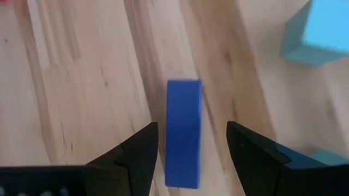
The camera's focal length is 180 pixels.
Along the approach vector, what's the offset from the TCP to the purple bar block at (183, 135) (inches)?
roughly 0.4 inches
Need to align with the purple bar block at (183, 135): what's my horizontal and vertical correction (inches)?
0.3 inches left and 0.5 inches down
